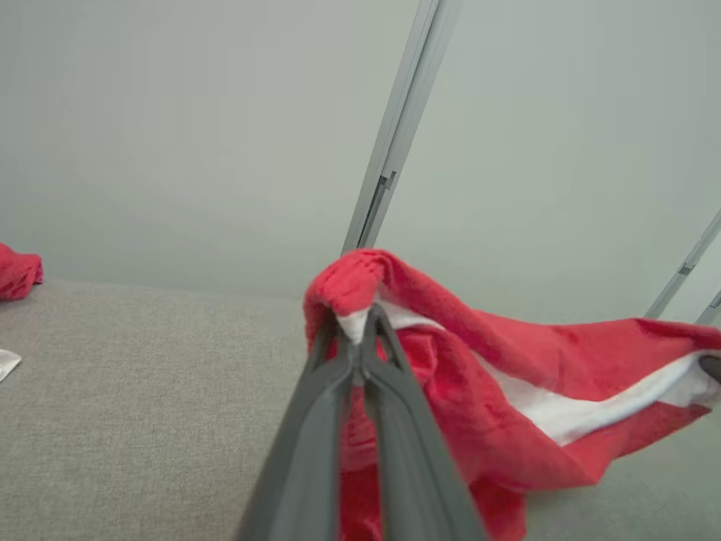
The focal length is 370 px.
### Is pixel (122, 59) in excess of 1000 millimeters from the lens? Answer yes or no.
No

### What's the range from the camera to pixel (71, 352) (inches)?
10.3 inches

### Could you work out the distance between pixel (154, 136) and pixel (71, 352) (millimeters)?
399 millimeters

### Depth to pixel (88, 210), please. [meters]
0.568 meters

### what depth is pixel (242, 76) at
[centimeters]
55.2 centimeters

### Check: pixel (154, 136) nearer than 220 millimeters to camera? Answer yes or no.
No

